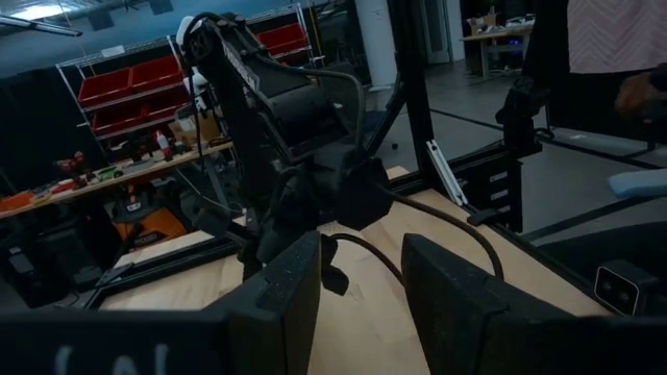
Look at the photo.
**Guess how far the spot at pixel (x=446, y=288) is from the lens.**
Somewhere near 7.4 centimeters.

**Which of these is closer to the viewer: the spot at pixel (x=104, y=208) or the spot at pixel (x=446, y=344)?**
The spot at pixel (x=446, y=344) is the nearer one.

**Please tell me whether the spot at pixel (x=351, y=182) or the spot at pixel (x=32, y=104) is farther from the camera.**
The spot at pixel (x=32, y=104) is farther.

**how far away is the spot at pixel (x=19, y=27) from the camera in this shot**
380.1 centimeters or so.

